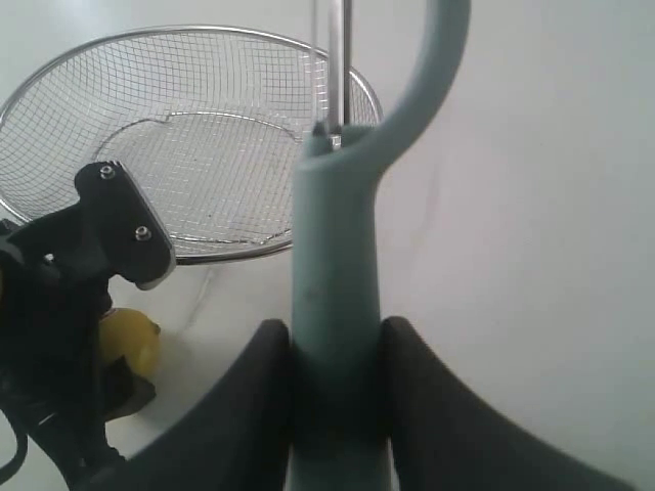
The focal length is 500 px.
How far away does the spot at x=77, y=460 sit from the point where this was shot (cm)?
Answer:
about 23.4 cm
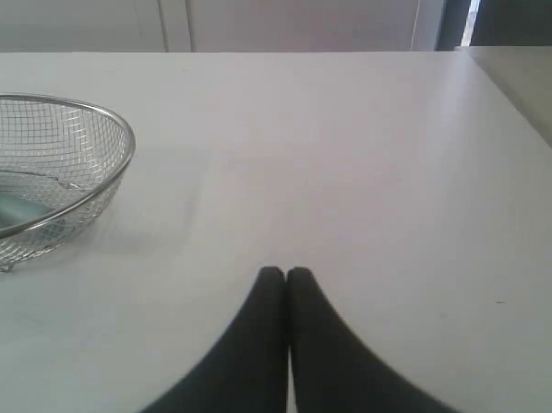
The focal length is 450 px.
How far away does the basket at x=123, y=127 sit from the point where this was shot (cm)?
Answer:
about 37.5 cm
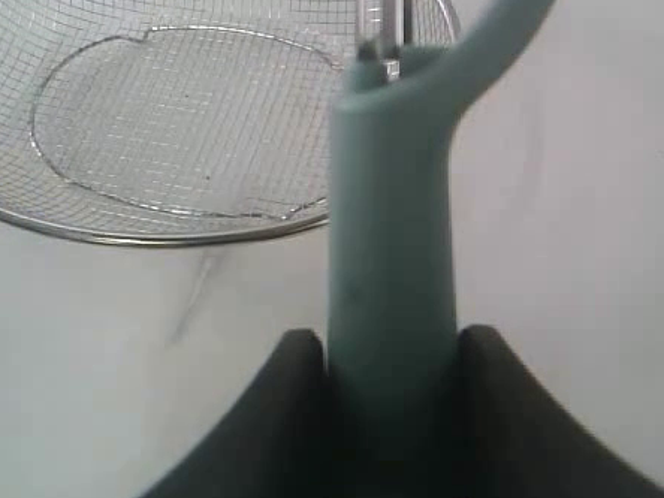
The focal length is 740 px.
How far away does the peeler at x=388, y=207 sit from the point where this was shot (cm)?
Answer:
about 10.2 cm
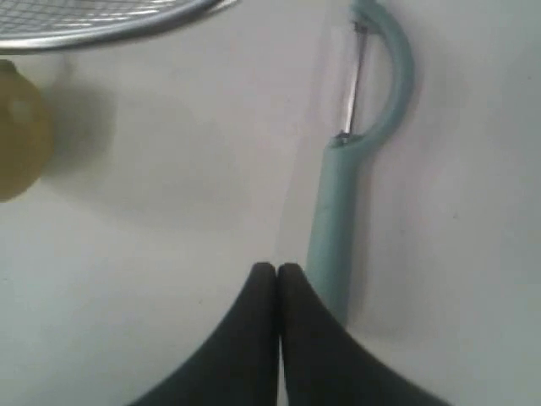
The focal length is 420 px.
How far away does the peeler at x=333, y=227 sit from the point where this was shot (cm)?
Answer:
about 19.1 cm
